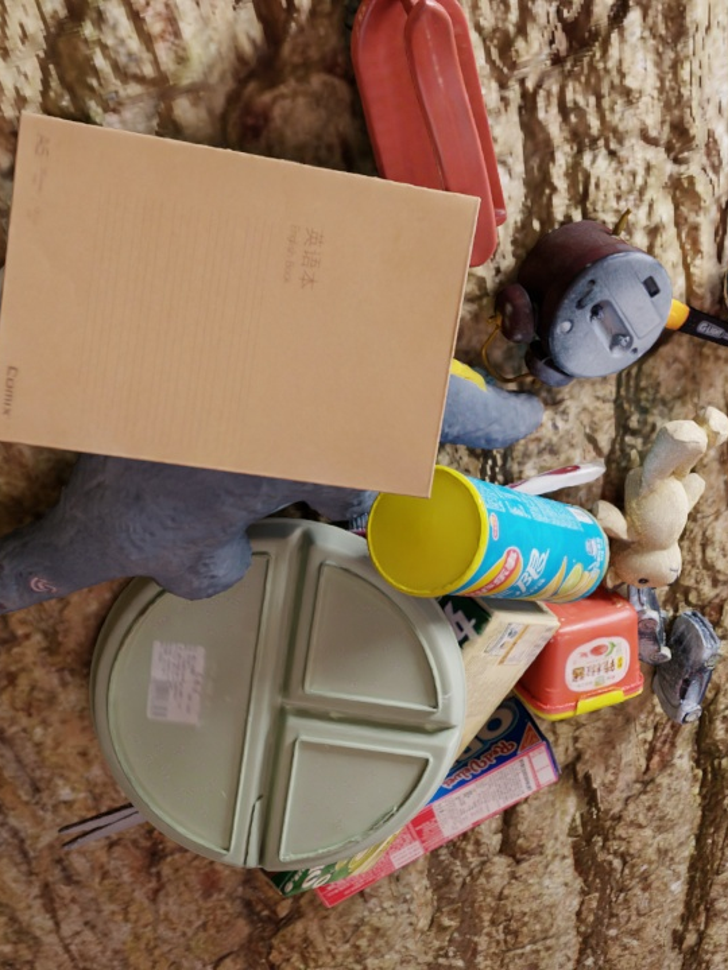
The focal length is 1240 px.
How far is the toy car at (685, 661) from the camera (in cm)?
101.1
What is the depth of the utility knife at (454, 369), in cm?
73.8
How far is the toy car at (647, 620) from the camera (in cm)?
95.4
